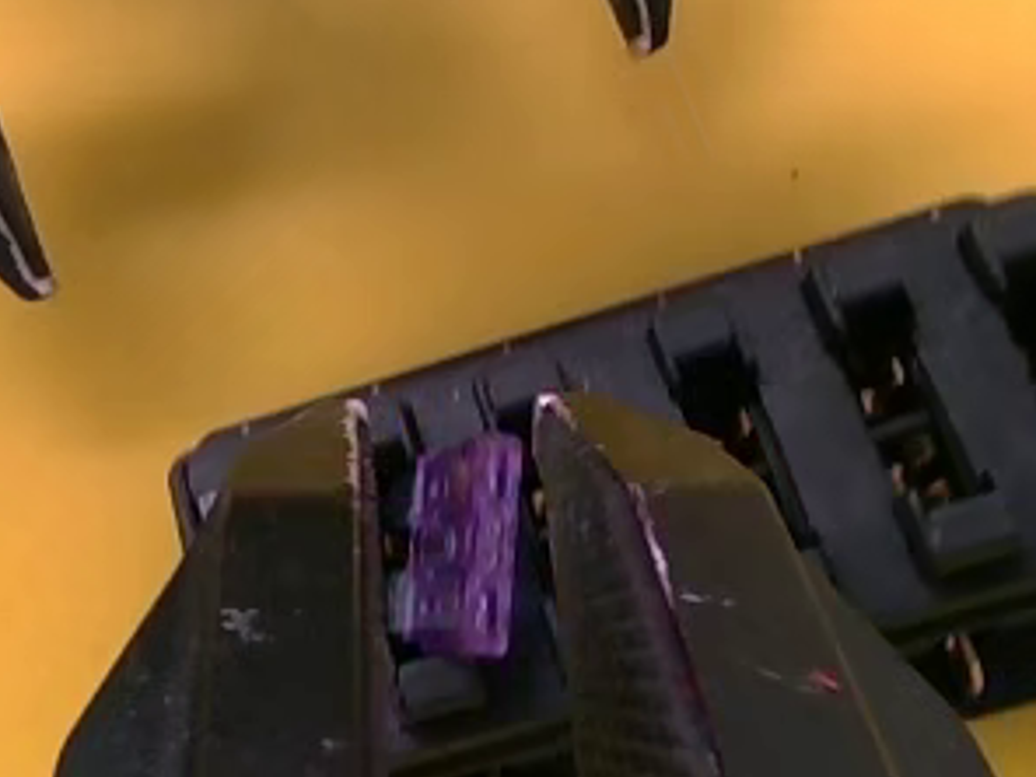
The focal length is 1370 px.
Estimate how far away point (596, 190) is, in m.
0.16
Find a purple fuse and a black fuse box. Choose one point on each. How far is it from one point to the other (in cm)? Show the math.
Purple fuse: at (453, 593), depth: about 11.8 cm
Black fuse box: at (967, 435), depth: about 11.7 cm
Difference in the image plane: about 4.6 cm
Depth difference = 11.8 - 11.7 = 0.1 cm
Straight-line distance = sqrt(difference in the image plane^2 + depth difference^2) = sqrt(4.6^2 + 0.1^2) = 4.6 cm
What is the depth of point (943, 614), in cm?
11.5
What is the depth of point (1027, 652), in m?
0.13
